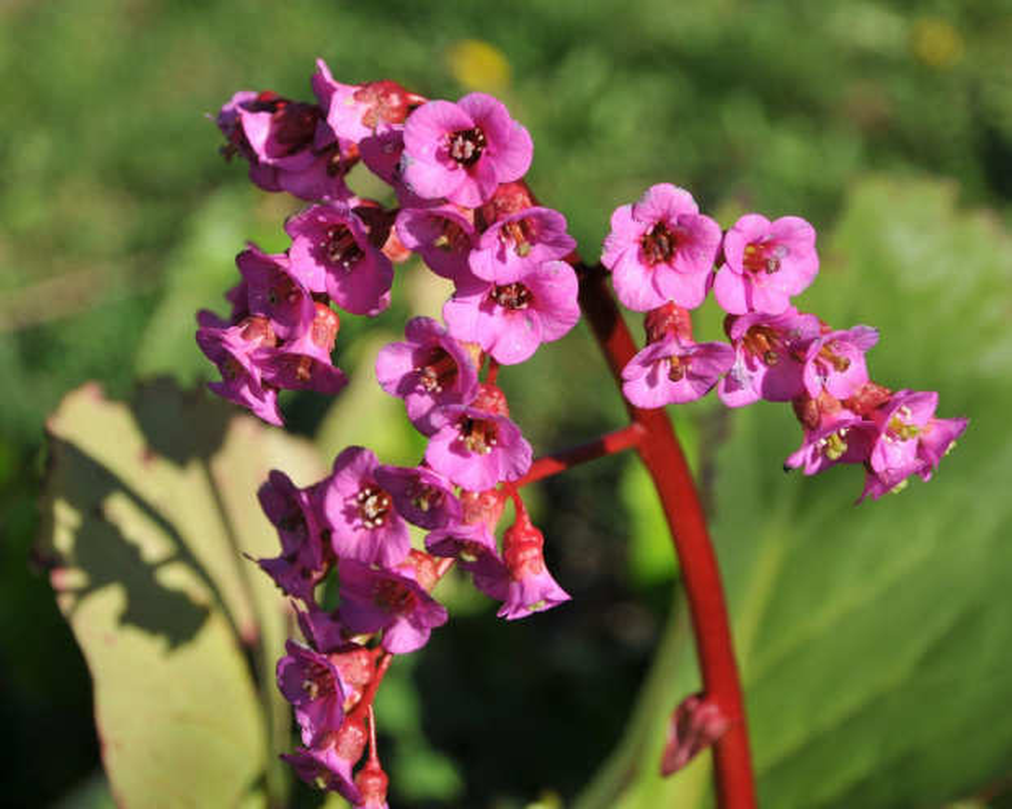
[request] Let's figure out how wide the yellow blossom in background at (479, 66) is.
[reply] 34mm
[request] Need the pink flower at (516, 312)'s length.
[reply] 21mm
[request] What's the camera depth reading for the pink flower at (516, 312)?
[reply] 278mm
